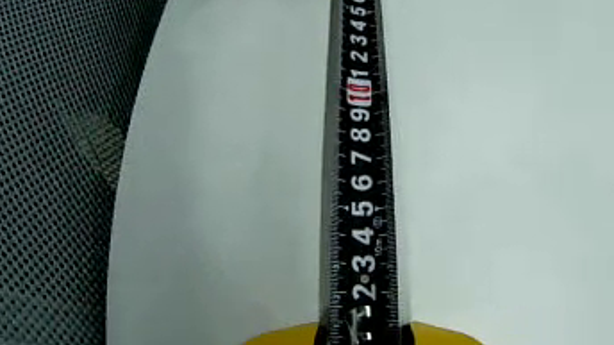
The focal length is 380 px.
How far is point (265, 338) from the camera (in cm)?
8.7
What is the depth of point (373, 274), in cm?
11.6
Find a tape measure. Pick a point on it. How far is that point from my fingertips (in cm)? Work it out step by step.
Where the fingertips would meet: at (375, 308), depth ≈ 12.5 cm
Tape measure: at (363, 310), depth ≈ 11.0 cm
Ahead = object depth - fingertip depth = 11.0 - 12.5 = -1.5 cm
Right of the fingertips ≈ -0.4 cm
Down from the fingertips ≈ -0.7 cm
Total distance = √(ahead² + right² + down²) = √((-1.5)² + (-0.4)² + (-0.7)²) = 1.7 cm
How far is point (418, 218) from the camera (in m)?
0.15
